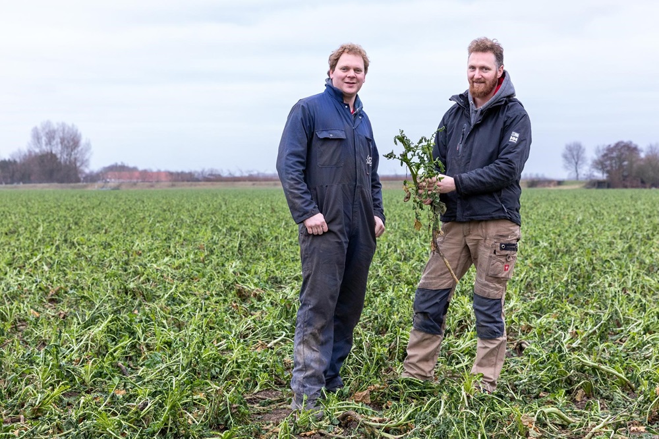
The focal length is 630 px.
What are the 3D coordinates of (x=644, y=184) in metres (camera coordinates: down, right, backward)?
(-4.31, 38.48, -76.50)

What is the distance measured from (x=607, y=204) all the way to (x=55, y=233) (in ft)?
67.9

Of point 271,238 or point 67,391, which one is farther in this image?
point 271,238

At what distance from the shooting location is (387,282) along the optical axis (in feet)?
24.1

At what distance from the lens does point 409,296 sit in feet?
21.5

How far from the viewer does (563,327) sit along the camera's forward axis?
5703mm

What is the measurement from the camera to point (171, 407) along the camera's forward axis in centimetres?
373

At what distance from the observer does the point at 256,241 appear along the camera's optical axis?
11312 millimetres

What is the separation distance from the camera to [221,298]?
657cm

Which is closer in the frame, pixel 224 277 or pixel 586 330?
pixel 586 330

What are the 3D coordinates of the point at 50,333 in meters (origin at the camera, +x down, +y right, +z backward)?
(1.03, -2.50, -5.61)

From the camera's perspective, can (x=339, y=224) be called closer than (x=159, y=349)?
Yes

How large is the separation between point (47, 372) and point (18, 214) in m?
16.0

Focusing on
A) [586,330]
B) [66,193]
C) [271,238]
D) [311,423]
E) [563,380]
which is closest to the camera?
[311,423]

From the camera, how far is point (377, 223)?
14.0 feet

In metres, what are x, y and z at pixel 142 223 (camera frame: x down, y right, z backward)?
(0.09, -4.51, -15.10)

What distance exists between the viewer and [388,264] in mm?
8227

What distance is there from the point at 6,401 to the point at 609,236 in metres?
10.6

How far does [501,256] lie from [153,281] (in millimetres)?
4938

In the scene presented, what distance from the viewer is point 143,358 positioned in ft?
16.6

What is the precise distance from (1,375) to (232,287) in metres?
2.93

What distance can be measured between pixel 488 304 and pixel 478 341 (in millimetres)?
285

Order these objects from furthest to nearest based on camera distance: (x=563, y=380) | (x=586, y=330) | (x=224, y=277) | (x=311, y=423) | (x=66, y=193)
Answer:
(x=66, y=193) → (x=224, y=277) → (x=586, y=330) → (x=563, y=380) → (x=311, y=423)
